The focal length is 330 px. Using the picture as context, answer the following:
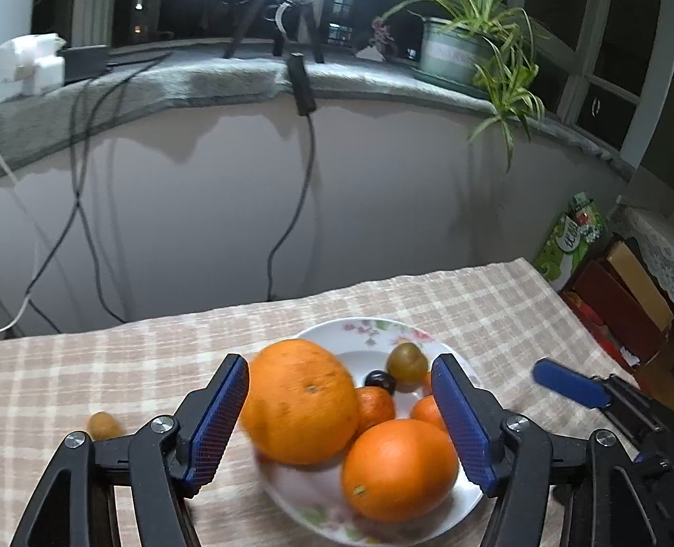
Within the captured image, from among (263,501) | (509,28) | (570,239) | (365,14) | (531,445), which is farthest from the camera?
(365,14)

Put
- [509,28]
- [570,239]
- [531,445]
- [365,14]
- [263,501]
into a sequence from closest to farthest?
[531,445], [263,501], [509,28], [570,239], [365,14]

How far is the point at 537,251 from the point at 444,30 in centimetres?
63.9

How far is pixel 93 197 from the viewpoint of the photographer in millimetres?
300

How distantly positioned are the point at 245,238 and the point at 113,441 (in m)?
0.380

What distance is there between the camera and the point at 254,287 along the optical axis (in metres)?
0.491

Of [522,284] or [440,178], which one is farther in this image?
[440,178]

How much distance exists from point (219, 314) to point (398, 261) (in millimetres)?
367

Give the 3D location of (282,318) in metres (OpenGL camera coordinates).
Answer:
(-0.051, -0.042, -0.295)

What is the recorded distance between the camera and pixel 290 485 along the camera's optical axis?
16.4cm

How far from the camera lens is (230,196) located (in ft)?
1.246

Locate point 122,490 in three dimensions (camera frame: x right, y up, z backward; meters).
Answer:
(-0.148, -0.149, -0.149)

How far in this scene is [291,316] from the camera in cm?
29.8

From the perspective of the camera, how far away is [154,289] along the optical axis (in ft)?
1.384

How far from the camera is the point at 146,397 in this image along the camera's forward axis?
0.684 ft

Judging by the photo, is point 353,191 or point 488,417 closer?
point 488,417

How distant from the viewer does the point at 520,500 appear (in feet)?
0.150

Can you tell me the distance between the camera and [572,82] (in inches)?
50.29

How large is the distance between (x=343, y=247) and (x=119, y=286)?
0.348 m

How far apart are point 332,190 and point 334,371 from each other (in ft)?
0.997

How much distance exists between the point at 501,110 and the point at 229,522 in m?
0.475

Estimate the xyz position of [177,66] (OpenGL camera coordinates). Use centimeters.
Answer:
(-16.7, 21.7, -25.9)

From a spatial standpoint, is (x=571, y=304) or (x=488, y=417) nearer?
(x=488, y=417)
